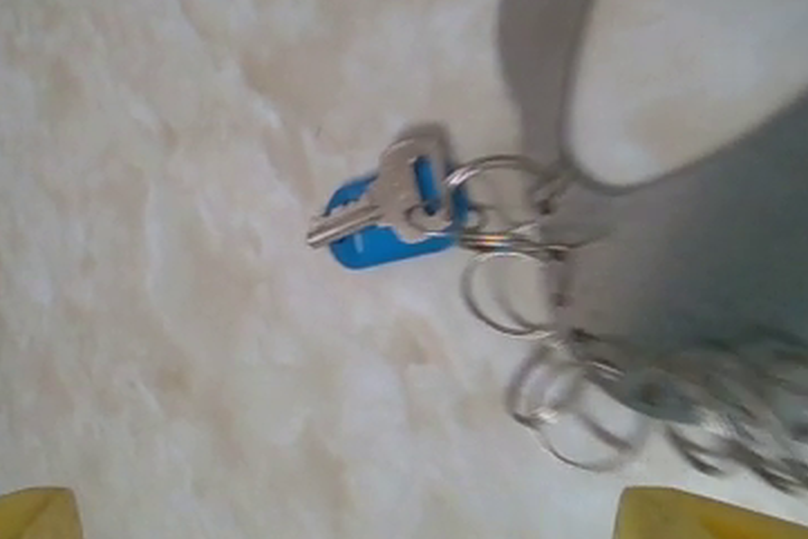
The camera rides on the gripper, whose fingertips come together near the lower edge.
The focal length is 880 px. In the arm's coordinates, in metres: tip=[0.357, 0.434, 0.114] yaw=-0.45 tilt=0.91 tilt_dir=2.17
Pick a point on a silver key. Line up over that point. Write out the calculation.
Silver key: pixel (395, 202)
Going straight down, the gripper lands at: (753, 375)
Gap right in the image ≈ -0.087 m
Gap up in the image ≈ 0.029 m
Image right, in the arm's axes = (cos(yaw), sin(yaw)) = (cos(-0.45), sin(-0.45)) = (0.900, -0.435)
Image up, in the arm's axes = (-sin(yaw), cos(yaw)) = (0.435, 0.900)
Move = gap right · image right + gap up · image up = -0.087 · (0.900, -0.435) + 0.029 · (0.435, 0.900) = (-0.066, 0.064) m
New position = tip + move = (0.357, 0.434) + (-0.066, 0.064) = (0.291, 0.498) m
Distance to move = √((-0.066)² + 0.064²) = 0.092 m
Lined up to begin with (within 0.02 m)? 0.092 ≥ 0.02, so no
